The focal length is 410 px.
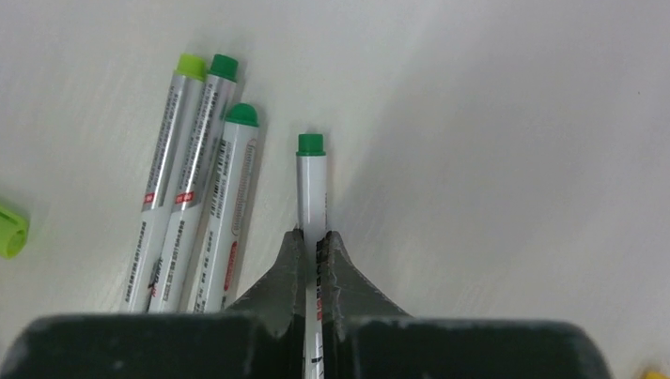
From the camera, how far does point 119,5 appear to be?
0.460ft

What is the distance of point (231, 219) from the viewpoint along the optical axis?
0.140 meters

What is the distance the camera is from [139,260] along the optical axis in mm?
142

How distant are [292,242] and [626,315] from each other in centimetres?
13.3

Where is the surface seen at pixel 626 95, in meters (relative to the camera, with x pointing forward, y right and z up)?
(0.149, 0.105, 0.034)

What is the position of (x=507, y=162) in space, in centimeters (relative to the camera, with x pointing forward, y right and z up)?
(15.1, 6.3, 1.0)

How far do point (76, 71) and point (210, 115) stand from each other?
0.054 m

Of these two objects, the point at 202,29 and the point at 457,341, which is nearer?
the point at 457,341

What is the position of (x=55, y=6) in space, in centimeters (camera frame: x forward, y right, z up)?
(14.0, -9.9, 6.5)

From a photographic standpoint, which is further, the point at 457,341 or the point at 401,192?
the point at 401,192

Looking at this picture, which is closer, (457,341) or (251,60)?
(457,341)

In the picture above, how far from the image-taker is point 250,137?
0.452 ft

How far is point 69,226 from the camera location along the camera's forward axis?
14.8 cm

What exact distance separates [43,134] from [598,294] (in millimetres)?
217

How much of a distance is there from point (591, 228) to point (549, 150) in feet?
0.112

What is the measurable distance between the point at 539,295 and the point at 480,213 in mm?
40

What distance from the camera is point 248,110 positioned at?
138 millimetres

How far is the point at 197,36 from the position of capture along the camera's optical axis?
0.142 metres

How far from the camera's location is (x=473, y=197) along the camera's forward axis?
15.2cm

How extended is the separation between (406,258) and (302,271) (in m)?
0.062

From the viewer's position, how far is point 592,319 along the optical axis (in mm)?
159
